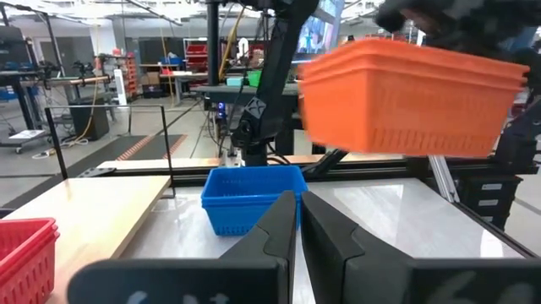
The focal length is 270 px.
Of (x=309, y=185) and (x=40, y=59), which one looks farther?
(x=40, y=59)

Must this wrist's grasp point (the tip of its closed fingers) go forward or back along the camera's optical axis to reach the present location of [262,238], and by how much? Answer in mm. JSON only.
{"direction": "back", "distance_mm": 43}

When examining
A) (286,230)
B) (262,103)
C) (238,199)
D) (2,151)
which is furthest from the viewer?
(2,151)

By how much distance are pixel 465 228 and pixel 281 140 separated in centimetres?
68.7

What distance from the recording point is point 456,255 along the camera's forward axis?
0.369 meters

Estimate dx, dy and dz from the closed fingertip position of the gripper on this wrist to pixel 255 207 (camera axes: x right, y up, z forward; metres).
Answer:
(-0.034, -0.053, 0.268)

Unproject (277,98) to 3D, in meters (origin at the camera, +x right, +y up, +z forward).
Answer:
(0.009, 0.104, 0.506)

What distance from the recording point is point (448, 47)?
25.8cm

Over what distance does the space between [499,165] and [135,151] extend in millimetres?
2932

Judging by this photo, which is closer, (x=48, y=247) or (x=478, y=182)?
(x=48, y=247)

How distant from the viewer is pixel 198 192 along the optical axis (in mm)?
533

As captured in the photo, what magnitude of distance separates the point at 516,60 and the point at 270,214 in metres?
0.315

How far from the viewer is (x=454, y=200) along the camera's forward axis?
1.655 feet

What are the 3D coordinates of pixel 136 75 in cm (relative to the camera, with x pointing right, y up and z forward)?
(-175.9, 102.1, 350.6)

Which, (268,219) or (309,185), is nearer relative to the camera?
(268,219)

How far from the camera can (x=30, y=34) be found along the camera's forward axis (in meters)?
3.125

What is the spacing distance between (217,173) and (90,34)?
3.799m

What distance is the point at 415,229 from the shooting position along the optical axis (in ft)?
1.392

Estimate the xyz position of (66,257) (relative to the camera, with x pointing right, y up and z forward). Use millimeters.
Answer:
(-231, -115, 303)

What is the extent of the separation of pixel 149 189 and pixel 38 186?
2370mm

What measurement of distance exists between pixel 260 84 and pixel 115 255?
1.120 feet

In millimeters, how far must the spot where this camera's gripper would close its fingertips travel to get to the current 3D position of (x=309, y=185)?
463

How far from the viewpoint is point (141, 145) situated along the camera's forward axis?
3.001 meters

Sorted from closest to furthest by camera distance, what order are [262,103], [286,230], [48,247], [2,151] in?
[286,230], [48,247], [262,103], [2,151]

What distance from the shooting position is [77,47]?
326.1 cm

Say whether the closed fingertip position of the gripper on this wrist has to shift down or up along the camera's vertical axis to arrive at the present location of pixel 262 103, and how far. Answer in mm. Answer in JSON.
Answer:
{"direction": "up", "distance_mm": 113}

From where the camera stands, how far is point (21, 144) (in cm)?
296.7
